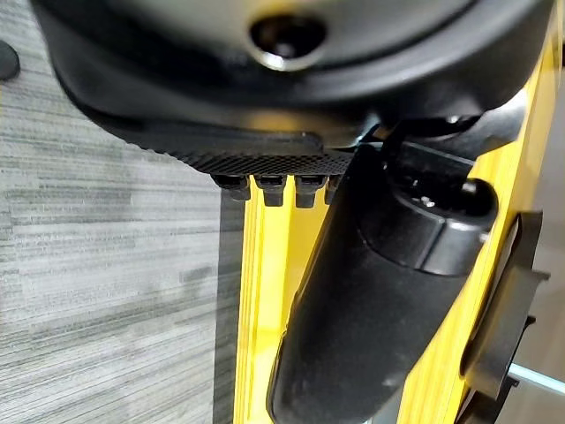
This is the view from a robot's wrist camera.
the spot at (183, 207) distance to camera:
65 centimetres.
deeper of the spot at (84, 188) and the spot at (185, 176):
The spot at (185, 176).
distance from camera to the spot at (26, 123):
44 centimetres.
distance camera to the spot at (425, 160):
6 centimetres.
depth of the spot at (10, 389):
48 centimetres.
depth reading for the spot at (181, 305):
70 centimetres.
